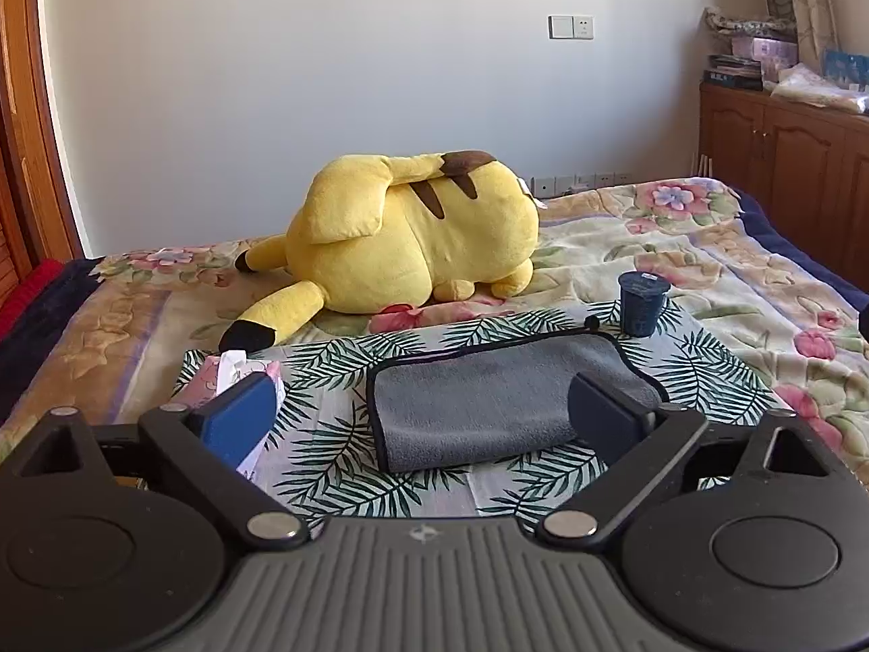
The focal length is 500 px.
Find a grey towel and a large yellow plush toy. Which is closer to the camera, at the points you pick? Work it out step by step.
Grey towel: pixel (475, 405), depth ≈ 47.7 cm
Large yellow plush toy: pixel (385, 231), depth ≈ 68.1 cm
Depths: 47.7 < 68.1
Closer: grey towel
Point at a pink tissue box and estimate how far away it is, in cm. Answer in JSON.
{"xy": [775, 54], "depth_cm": 133.6}
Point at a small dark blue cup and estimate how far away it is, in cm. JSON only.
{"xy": [643, 292], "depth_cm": 55.5}
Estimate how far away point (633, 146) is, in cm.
174.1
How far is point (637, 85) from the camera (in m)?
1.648
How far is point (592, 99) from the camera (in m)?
1.657
